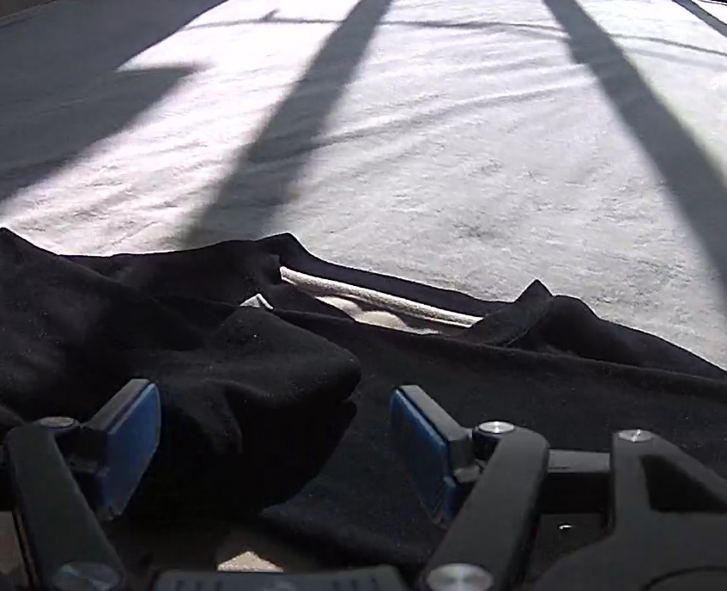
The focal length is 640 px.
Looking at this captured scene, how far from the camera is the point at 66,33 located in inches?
36.63

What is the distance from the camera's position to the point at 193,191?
44.3cm

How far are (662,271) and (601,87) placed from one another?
0.350 metres

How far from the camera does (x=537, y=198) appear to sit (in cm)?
42.9

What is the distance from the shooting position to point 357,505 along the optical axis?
0.225m

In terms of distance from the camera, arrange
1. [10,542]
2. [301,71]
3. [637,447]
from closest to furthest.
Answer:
[637,447] → [10,542] → [301,71]

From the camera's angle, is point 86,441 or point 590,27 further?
point 590,27

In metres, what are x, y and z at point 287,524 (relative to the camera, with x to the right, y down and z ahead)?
(-0.025, 0.082, 0.216)

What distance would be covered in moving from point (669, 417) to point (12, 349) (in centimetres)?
30.9

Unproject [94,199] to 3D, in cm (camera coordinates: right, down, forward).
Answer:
(-19.6, -6.9, 43.5)

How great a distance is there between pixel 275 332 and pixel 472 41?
62.6cm

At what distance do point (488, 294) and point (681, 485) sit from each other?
0.873ft

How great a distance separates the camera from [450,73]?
2.156ft

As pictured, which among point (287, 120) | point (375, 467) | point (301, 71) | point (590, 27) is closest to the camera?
point (375, 467)

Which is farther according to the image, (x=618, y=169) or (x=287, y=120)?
(x=287, y=120)

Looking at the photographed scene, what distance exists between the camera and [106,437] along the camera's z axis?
3.93 inches

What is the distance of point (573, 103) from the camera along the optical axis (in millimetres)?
584

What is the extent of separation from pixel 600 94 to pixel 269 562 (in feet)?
1.873

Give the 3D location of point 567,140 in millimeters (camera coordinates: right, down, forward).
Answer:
(176, -127, 512)

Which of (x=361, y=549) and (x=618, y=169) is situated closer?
(x=361, y=549)

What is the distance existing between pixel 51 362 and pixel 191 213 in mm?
171

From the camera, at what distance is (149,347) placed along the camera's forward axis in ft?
0.932

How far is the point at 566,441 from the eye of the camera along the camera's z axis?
245 mm
